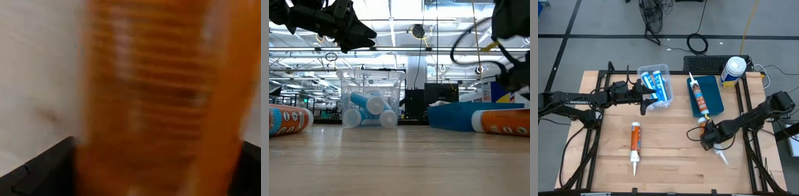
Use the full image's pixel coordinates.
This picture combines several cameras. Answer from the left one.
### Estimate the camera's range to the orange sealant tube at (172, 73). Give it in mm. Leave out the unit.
82

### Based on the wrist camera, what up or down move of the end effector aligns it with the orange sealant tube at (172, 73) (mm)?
up: 34

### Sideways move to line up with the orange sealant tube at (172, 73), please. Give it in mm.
right: 4

